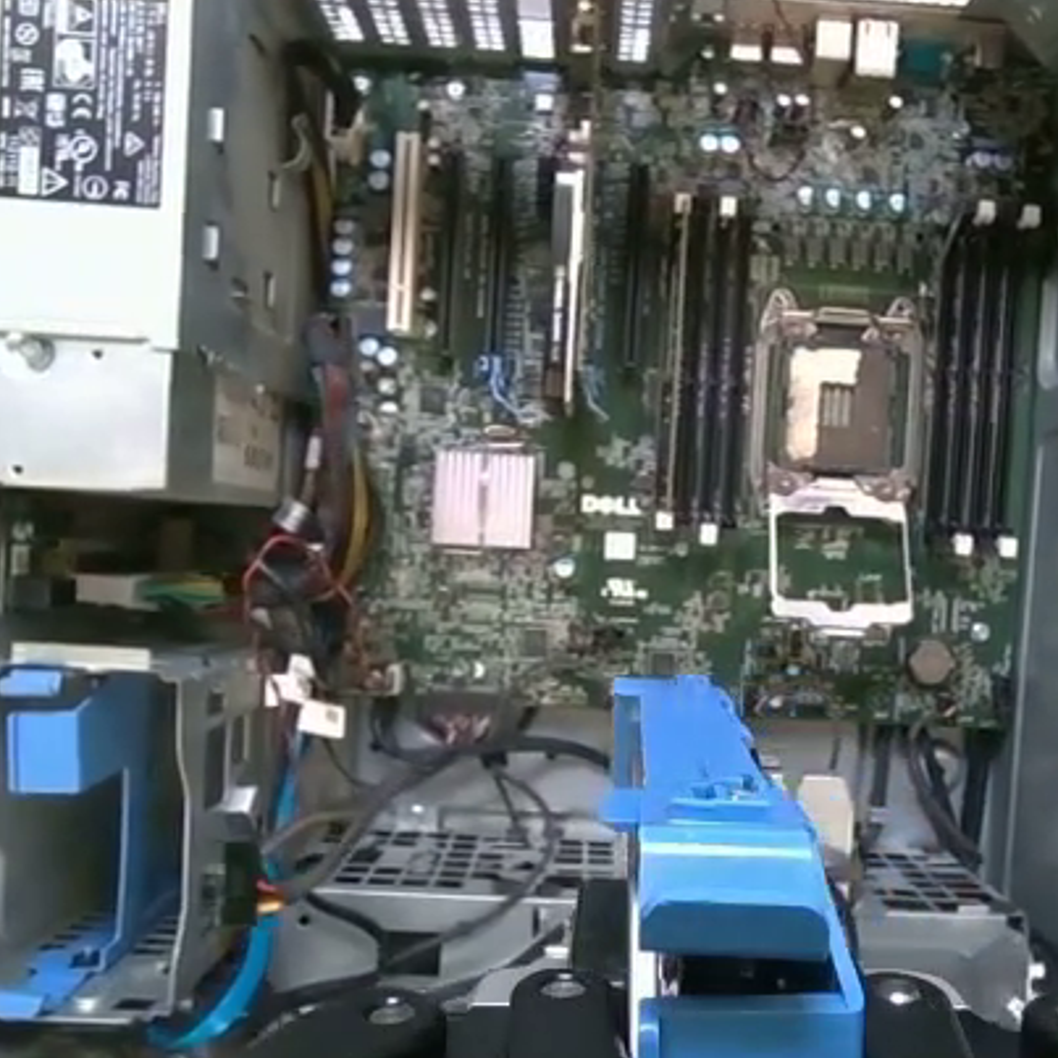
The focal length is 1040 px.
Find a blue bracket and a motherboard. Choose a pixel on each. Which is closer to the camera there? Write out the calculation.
Blue bracket: pixel (733, 886), depth ≈ 11.0 cm
Motherboard: pixel (694, 392), depth ≈ 47.4 cm
Depths: 11.0 < 47.4
Closer: blue bracket
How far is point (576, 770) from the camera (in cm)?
49.6
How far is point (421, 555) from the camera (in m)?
0.476
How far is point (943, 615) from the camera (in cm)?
48.6
